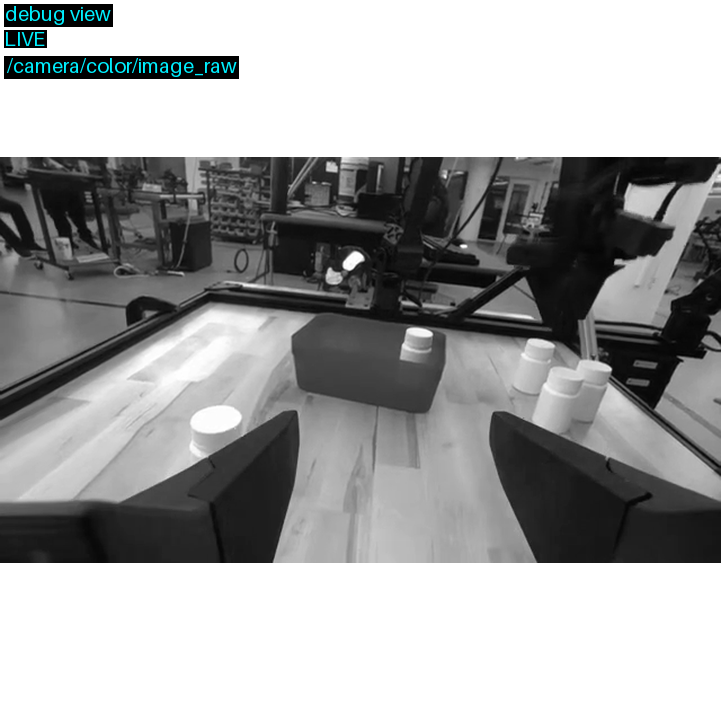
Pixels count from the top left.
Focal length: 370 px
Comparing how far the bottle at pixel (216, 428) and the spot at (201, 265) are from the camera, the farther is the spot at (201, 265).
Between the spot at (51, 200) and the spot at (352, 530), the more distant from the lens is the spot at (51, 200).
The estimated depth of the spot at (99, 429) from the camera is 0.38 m.
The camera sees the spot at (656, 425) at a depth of 0.50 m.
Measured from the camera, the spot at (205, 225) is 3.53 m away.
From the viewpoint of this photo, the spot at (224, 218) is 3.86 m away.
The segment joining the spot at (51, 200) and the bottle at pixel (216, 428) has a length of 4.15 m.
